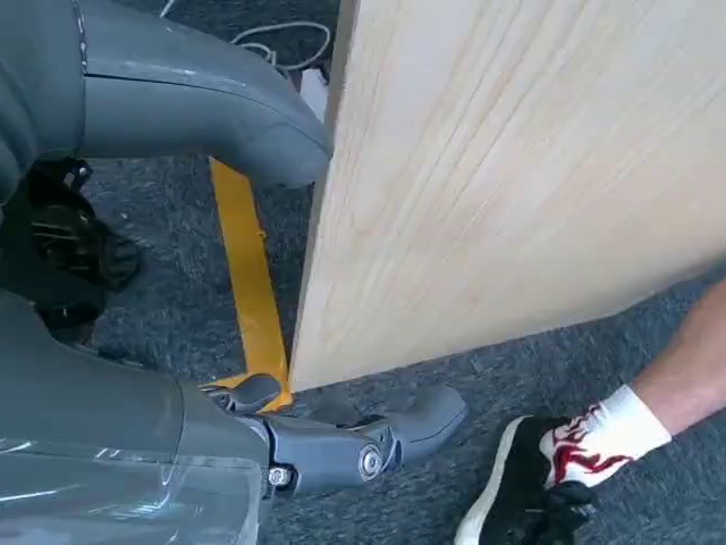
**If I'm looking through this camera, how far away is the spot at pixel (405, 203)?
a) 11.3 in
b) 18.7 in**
a)

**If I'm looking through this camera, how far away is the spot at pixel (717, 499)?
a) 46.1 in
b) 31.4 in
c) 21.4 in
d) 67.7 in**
b)

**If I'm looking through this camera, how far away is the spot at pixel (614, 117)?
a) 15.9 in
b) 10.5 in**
b)

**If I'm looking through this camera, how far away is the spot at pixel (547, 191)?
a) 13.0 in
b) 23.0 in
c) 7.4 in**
a)

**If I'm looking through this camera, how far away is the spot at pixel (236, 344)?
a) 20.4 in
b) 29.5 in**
b)

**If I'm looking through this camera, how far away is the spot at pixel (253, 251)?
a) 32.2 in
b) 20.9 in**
a)

